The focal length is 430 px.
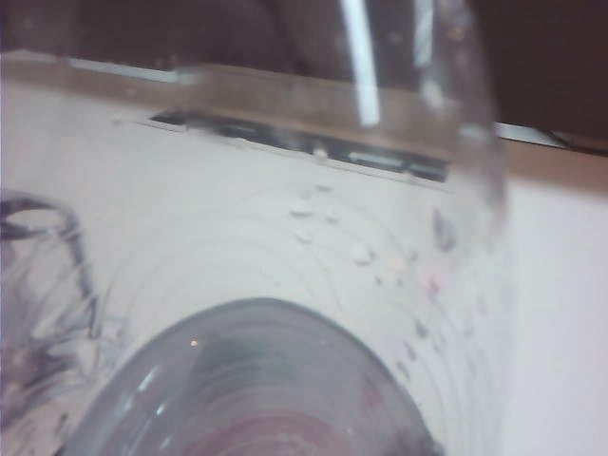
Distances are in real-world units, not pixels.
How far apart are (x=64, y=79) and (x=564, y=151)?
71.5 cm

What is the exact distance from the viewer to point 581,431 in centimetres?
20.7

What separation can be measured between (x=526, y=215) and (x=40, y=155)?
48.2 centimetres

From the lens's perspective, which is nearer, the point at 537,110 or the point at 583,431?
the point at 583,431

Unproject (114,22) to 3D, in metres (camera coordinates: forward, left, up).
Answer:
(0.643, 0.289, 0.303)

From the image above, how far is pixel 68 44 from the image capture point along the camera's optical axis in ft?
2.337

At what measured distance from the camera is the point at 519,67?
448 millimetres

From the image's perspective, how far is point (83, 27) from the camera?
0.677 meters

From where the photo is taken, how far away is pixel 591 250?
0.329 m

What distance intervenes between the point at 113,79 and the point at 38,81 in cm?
11.0

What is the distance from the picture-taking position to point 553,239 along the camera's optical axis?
1.114 feet

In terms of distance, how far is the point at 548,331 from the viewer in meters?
0.260

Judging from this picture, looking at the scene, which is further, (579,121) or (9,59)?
(9,59)

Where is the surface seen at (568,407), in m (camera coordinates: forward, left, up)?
(0.218, -0.130, -0.091)

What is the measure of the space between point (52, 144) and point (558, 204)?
51.8cm

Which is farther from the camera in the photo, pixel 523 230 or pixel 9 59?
pixel 9 59

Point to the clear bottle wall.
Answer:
(313, 286)

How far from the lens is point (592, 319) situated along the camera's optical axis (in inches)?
10.58
